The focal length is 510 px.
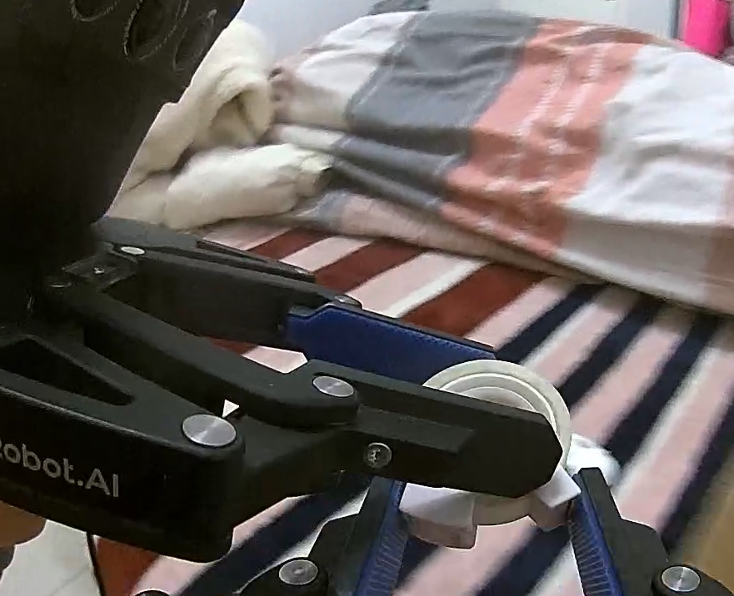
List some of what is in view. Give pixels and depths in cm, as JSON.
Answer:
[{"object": "small white obj", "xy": [450, 519], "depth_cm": 9.9}]

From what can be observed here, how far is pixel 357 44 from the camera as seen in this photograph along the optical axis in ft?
2.499

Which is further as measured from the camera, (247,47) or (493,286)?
(247,47)

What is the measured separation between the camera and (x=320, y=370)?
0.293ft

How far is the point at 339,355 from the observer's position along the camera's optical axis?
13.5 centimetres

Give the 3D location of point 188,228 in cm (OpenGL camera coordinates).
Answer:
(-29.6, 11.6, -80.8)

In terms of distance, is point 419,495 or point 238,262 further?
point 238,262

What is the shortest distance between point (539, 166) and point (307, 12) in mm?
2276

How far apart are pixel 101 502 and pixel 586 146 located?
588 mm

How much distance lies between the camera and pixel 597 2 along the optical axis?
2553 millimetres

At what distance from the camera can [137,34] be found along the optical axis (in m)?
0.098

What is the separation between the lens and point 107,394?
63 millimetres

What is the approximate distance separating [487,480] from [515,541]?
9.55 inches

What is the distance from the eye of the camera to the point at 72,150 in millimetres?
100

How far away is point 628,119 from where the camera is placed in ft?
1.650

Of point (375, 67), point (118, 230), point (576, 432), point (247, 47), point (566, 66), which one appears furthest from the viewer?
point (247, 47)

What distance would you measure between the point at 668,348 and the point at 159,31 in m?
0.487

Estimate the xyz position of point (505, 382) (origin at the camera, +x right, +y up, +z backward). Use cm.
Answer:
(3.3, -2.0, -12.0)
